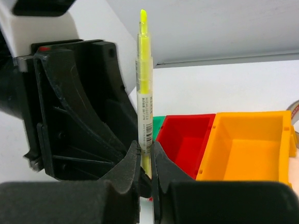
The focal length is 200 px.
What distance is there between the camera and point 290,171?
31.8 centimetres

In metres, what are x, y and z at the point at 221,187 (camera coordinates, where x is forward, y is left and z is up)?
(0.034, -0.012, -0.013)

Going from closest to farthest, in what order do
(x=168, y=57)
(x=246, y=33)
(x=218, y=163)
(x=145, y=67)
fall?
(x=145, y=67), (x=218, y=163), (x=246, y=33), (x=168, y=57)

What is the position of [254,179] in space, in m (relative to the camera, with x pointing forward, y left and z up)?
(0.337, -0.176, -0.114)

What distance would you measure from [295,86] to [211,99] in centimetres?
18.0

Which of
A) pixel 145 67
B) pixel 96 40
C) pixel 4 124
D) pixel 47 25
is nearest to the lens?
pixel 145 67

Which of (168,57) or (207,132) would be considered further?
(168,57)

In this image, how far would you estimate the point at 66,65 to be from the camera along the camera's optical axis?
132 millimetres

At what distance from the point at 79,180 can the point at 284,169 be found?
0.250 meters

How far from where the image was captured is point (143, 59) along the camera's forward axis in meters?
0.114

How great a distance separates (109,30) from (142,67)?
78.1 cm

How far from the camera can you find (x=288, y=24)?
0.474m

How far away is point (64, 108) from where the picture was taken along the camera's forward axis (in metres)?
0.143

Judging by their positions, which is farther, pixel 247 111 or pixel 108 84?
pixel 247 111

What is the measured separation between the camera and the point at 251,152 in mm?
371

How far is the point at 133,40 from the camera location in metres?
0.893

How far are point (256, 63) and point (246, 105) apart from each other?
14.2 centimetres

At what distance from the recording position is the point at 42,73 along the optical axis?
128 millimetres

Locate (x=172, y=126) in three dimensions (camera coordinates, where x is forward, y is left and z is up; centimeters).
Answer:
(45.7, -5.1, -3.3)

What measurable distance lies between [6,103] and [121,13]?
0.738 m

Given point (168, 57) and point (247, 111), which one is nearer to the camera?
point (247, 111)

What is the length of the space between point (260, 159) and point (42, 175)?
0.702m

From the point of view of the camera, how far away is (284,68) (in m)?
0.452
